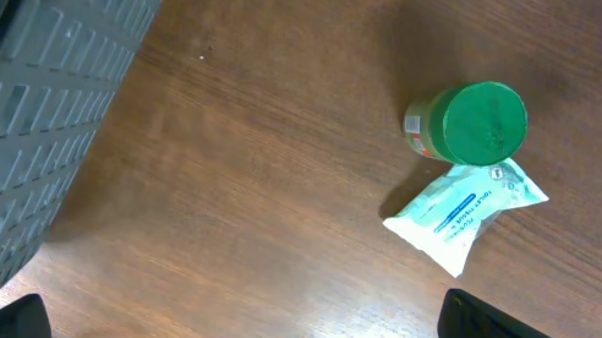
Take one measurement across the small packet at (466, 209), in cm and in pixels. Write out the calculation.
Physical size ≈ 11.5 cm
Opposite edges: (419, 249), (518, 166)
Size in the image = √((518 - 419)² + (249 - 166)²) = 129 px
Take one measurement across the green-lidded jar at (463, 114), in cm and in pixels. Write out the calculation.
Physical size ≈ 6.1 cm
Opposite edges: (460, 86), (470, 165)
Size in the image = √((470 - 460)² + (165 - 86)²) = 80 px
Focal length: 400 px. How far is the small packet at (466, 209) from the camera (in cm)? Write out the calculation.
Depth = focal length · physical size / size in the image = 400 · 11.5 / 129 = 35.7 cm
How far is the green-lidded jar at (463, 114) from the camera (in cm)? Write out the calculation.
Depth = focal length · physical size / size in the image = 400 · 6.1 / 80 = 30.5 cm
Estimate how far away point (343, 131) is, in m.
0.39
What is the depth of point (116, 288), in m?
0.41
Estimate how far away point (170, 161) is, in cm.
39.5
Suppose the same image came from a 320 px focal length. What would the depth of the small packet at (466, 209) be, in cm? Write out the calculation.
Depth = focal length · physical size / size in the image = 320 · 11.5 / 129 = 28.5 cm
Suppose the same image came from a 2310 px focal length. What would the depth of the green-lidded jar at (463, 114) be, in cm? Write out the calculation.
Depth = focal length · physical size / size in the image = 2310 · 6.1 / 80 = 176.1 cm
